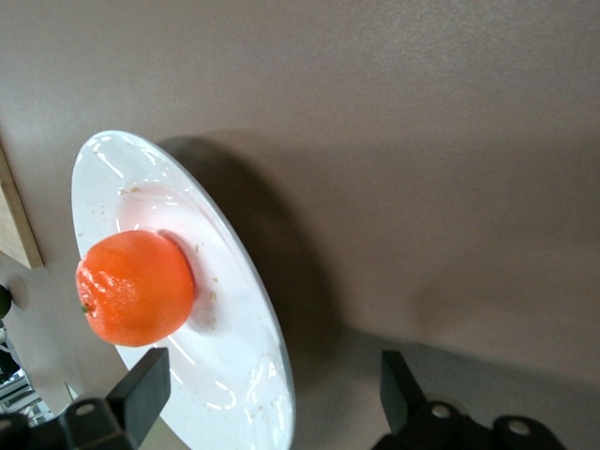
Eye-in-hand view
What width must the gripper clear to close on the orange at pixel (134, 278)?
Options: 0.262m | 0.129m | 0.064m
0.064m
